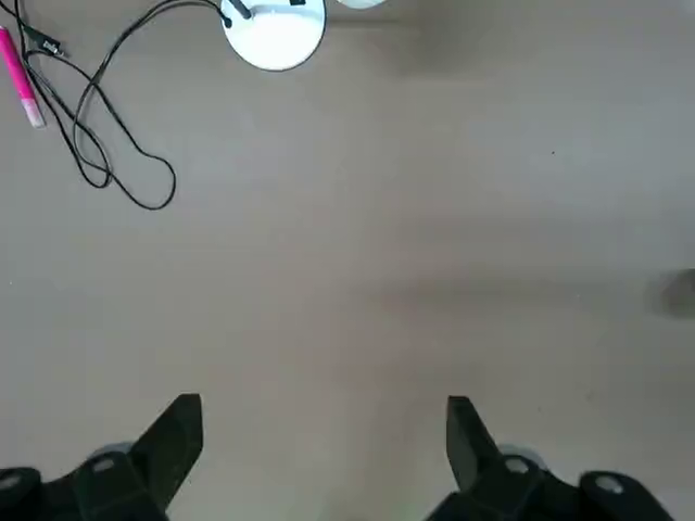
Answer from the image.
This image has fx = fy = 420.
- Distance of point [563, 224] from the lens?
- 24.9 inches
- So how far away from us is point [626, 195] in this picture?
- 24.7 inches
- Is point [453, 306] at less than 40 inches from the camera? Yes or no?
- yes
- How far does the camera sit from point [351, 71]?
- 23.3 inches
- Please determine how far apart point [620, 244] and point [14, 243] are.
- 36.3 inches
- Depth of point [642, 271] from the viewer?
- 25.5 inches
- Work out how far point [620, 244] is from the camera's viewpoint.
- 25.2 inches
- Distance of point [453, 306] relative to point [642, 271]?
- 11.7 inches
